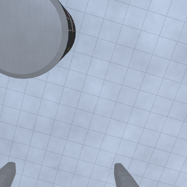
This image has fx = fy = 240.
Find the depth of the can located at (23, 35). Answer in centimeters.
15.8

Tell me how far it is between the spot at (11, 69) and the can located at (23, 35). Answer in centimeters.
2.5

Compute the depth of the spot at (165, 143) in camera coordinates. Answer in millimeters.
314

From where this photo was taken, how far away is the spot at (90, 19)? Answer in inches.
10.8

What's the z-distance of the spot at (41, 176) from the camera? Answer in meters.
0.322

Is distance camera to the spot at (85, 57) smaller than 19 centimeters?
nope

